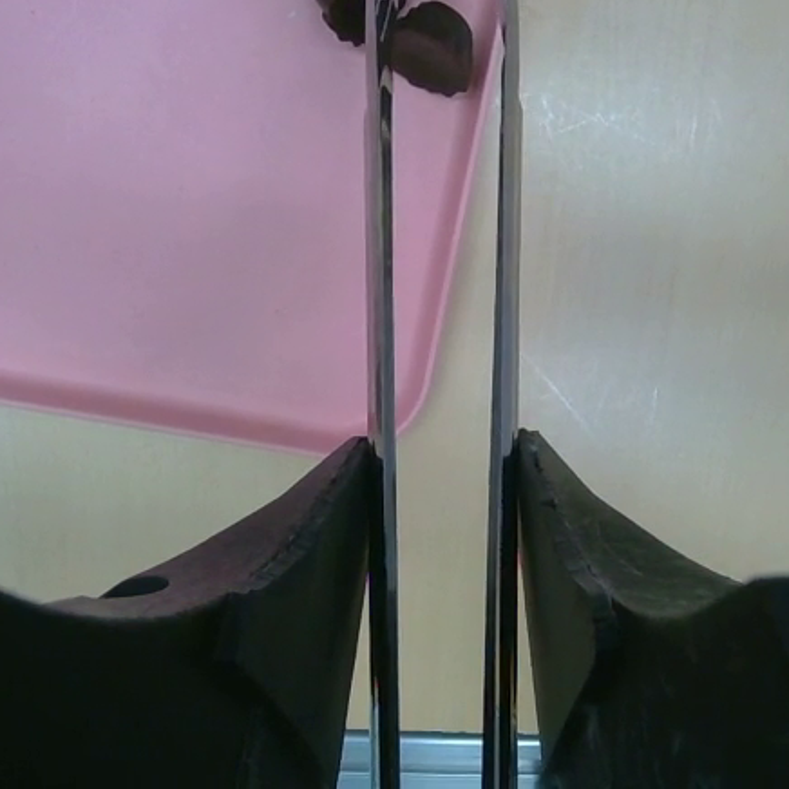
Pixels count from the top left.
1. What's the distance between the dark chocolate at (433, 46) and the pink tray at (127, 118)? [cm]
10.3 cm
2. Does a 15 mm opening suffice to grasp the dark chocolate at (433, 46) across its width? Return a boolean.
false
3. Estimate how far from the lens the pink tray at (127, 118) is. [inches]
9.1 in
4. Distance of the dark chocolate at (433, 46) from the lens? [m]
0.215 m
